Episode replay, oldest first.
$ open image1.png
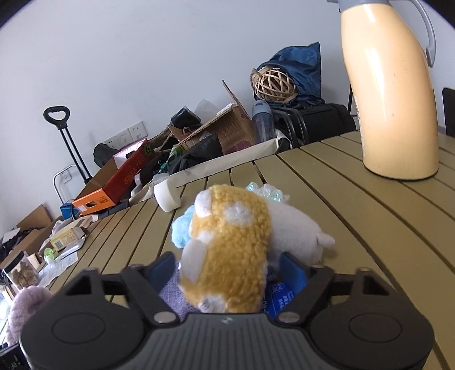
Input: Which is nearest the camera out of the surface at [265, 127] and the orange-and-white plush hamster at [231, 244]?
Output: It looks like the orange-and-white plush hamster at [231, 244] is nearer.
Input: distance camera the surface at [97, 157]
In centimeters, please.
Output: Looks like 94.2 cm.
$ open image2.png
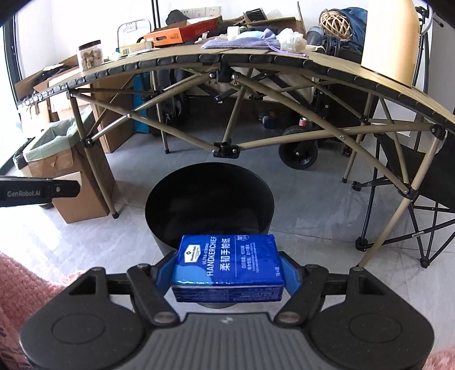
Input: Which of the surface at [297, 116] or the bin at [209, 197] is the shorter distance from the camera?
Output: That's the bin at [209, 197].
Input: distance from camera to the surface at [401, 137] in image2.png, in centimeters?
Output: It's about 111.0 cm away.
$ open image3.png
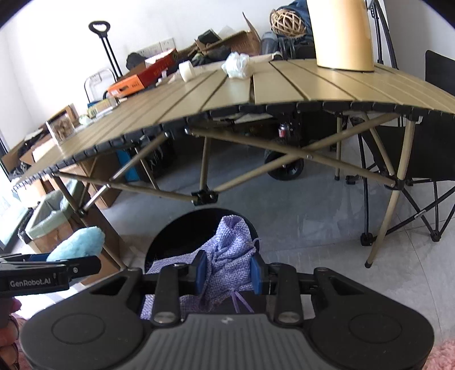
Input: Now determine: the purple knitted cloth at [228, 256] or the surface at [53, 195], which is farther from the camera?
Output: Looks like the surface at [53, 195].
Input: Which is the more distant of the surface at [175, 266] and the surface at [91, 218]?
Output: The surface at [91, 218] is further away.
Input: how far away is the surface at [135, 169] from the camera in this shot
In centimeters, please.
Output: It's roughly 111.7 cm from the lens.
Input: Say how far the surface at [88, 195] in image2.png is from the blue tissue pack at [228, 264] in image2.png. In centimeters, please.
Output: Close to 68.5 cm.
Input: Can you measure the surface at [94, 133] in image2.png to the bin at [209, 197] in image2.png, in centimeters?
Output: I get 39.6 cm.
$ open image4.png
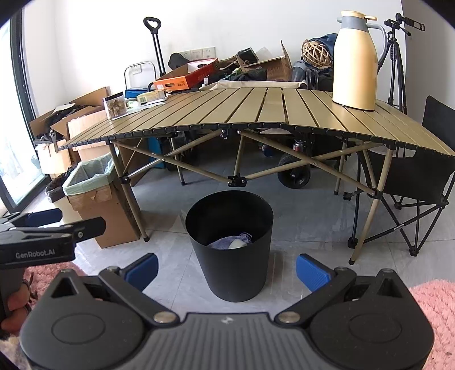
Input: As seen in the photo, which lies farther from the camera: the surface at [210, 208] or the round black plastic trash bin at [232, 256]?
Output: It's the surface at [210, 208].
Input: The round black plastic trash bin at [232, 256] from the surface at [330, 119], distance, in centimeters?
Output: Around 37.2 cm.
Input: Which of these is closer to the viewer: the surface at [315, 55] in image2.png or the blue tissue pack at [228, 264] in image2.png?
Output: The blue tissue pack at [228, 264] in image2.png is nearer.
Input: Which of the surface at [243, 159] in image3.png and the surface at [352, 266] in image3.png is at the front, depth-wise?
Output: The surface at [352, 266] in image3.png is the nearer one.
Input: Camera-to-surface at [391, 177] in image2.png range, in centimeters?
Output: Close to 31.4 cm.
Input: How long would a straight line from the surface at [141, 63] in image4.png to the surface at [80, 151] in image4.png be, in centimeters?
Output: roughly 81.6 cm
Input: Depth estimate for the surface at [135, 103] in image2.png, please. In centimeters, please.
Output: That's 100.6 cm.
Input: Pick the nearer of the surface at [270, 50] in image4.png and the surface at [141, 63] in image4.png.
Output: Looks like the surface at [270, 50] in image4.png.
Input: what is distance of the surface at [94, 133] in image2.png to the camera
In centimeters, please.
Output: It's roughly 50.1 cm from the lens.
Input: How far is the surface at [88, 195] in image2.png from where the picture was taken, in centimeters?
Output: 60.8 cm.
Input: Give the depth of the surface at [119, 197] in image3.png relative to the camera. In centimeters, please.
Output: About 112.3 cm from the camera.
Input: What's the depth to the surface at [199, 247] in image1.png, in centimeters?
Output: The surface at [199, 247] in image1.png sits about 10.8 cm away.
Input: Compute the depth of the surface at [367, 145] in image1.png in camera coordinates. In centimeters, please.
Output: The camera is 25.7 cm from the surface at [367, 145] in image1.png.
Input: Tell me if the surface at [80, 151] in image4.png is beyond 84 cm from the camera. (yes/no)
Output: Yes.
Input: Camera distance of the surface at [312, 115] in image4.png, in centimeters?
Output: About 42.1 cm.
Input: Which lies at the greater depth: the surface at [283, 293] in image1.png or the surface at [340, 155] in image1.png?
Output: The more distant is the surface at [340, 155] in image1.png.
